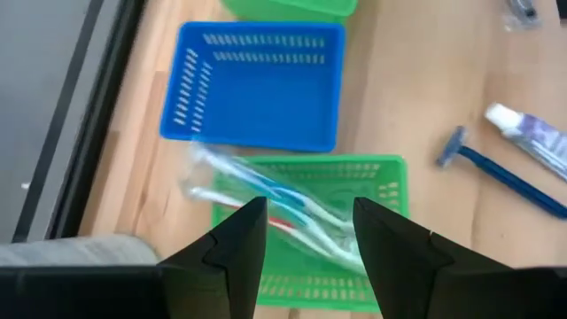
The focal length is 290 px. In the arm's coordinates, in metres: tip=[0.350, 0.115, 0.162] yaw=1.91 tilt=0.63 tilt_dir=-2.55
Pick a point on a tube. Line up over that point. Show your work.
Tube: at (530, 133)
Where the gripper would land: (326, 225)
Gap right in the picture ≈ 0.173 m
Gap up in the picture ≈ 0.076 m
Picture right, in the arm's axes = (cos(yaw), sin(yaw)) = (cos(1.91), sin(1.91)) = (-0.333, 0.943)
Picture up, in the arm's axes = (-sin(yaw), cos(yaw)) = (-0.943, -0.333)
Move = gap right × picture right + gap up × picture up = 0.173 × (-0.333, 0.943) + 0.076 × (-0.943, -0.333) = (-0.129, 0.138) m
New position = tip + move = (0.350, 0.115) + (-0.129, 0.138) = (0.221, 0.253) m
Distance to move = √((-0.129)² + 0.138²) = 0.189 m
Lined up before moving (within 0.02 m)? 0.189 ≥ 0.02, so no
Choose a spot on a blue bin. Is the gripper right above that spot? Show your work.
Blue bin: at (252, 97)
Where the gripper would land: (326, 225)
Gap right in the picture ≈ -0.074 m
Gap up in the picture ≈ 0.133 m
Picture right, in the arm's axes = (cos(yaw), sin(yaw)) = (cos(1.91), sin(1.91)) = (-0.333, 0.943)
Picture up, in the arm's axes = (-sin(yaw), cos(yaw)) = (-0.943, -0.333)
Move = gap right × picture right + gap up × picture up = -0.074 × (-0.333, 0.943) + 0.133 × (-0.943, -0.333) = (-0.101, -0.114) m
New position = tip + move = (0.350, 0.115) + (-0.101, -0.114) = (0.249, 0.001) m
Distance to move = √((-0.101)² + (-0.114)²) = 0.152 m
Lined up (within 0.02 m)? 0.152 ≥ 0.02, so no
